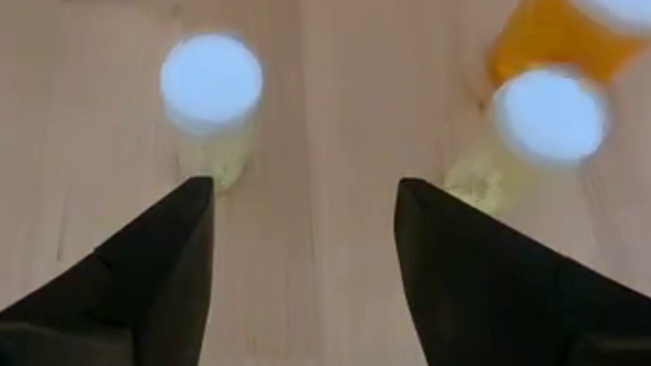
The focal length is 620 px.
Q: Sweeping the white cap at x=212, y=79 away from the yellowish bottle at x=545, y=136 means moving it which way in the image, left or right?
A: left
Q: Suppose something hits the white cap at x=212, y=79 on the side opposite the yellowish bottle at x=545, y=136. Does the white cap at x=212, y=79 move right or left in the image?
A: right
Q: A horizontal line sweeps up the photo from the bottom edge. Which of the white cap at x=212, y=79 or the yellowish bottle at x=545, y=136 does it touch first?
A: the yellowish bottle
